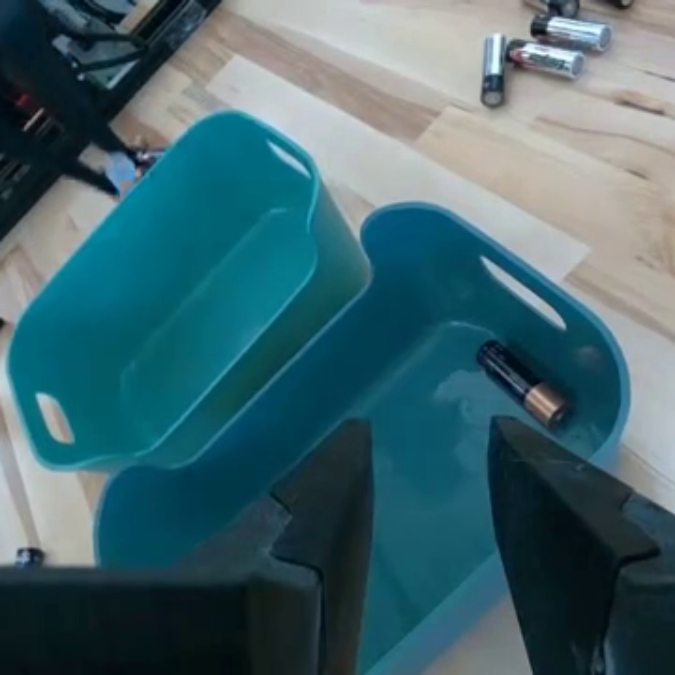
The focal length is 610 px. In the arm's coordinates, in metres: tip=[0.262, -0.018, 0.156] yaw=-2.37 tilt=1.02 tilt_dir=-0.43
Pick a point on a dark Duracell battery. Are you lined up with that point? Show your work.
Dark Duracell battery: at (529, 390)
Going straight down, the gripper lands at: (610, 588)
Gap right in the image ≈ -0.015 m
Gap up in the image ≈ 0.080 m
Image right, in the arm's axes = (cos(yaw), sin(yaw)) = (cos(-2.37), sin(-2.37)) = (-0.717, -0.697)
Image up, in the arm's axes = (-sin(yaw), cos(yaw)) = (0.697, -0.717)
Move = gap right × image right + gap up × image up = -0.015 × (-0.717, -0.697) + 0.080 × (0.697, -0.717) = (0.067, -0.047) m
Target = tip + move = (0.262, -0.018) + (0.067, -0.047) = (0.329, -0.065) m
Distance to move = √(0.067² + (-0.047)²) = 0.082 m
Lined up (within 0.02 m)? 0.082 ≥ 0.02, so no
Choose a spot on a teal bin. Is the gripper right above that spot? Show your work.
Teal bin: at (220, 265)
Going straight down, the gripper lands at: (610, 588)
Gap right in the image ≈ -0.210 m
Gap up in the image ≈ 0.226 m
Image right, in the arm's axes = (cos(yaw), sin(yaw)) = (cos(-2.37), sin(-2.37)) = (-0.717, -0.697)
Image up, in the arm's axes = (-sin(yaw), cos(yaw)) = (0.697, -0.717)
Move = gap right × image right + gap up × image up = -0.210 × (-0.717, -0.697) + 0.226 × (0.697, -0.717) = (0.308, -0.016) m
Target = tip + move = (0.262, -0.018) + (0.308, -0.016) = (0.570, -0.034) m
Distance to move = √(0.308² + (-0.016)²) = 0.308 m
Lined up (within 0.02 m)? 0.308 ≥ 0.02, so no
